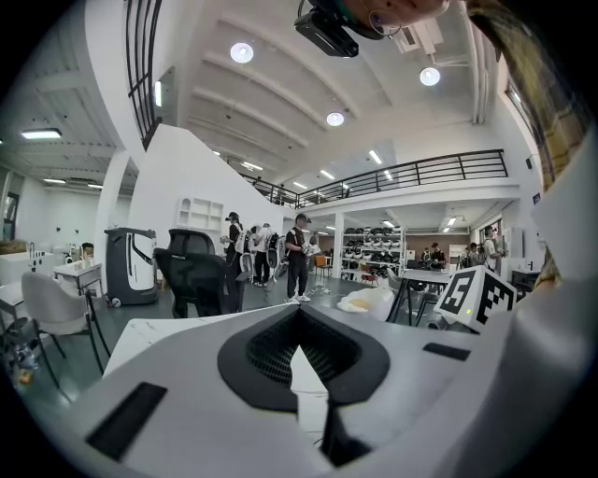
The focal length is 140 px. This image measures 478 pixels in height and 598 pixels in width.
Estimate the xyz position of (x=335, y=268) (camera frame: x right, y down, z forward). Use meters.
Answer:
(1.304, 1.038, 4.604)

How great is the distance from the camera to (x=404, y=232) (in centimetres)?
325.9

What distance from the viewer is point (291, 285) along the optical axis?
2.46 m

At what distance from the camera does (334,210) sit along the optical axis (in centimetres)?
490.6

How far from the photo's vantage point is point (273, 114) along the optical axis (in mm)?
4438

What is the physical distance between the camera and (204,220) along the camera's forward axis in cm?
274.6

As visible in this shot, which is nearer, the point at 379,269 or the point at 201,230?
the point at 201,230

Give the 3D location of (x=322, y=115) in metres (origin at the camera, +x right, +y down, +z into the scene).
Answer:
(0.996, -4.795, 4.421)

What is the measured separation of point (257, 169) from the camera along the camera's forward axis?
23.480 feet

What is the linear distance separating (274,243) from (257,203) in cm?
131.3

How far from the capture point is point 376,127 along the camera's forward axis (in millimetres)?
3930

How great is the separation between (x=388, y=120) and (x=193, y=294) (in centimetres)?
654.2

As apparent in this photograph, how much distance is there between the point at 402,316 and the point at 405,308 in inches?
13.65

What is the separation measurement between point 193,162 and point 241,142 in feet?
13.69

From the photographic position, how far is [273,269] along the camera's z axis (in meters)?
3.49

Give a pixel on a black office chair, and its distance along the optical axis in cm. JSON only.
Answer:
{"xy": [195, 274], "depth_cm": 73.6}

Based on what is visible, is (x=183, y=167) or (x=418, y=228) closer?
(x=183, y=167)
